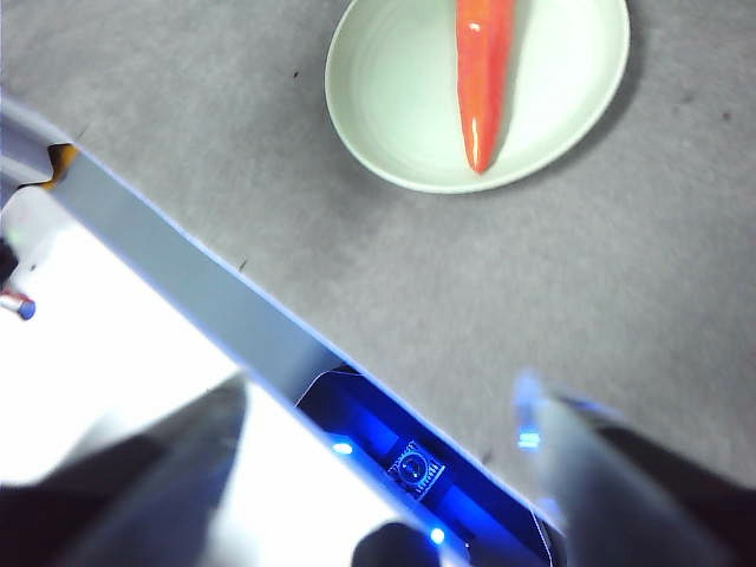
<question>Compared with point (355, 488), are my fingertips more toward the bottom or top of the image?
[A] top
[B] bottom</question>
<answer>A</answer>
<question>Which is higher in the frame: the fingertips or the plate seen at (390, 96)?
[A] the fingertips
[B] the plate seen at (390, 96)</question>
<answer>B</answer>
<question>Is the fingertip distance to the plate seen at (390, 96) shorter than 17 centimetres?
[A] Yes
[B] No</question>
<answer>B</answer>
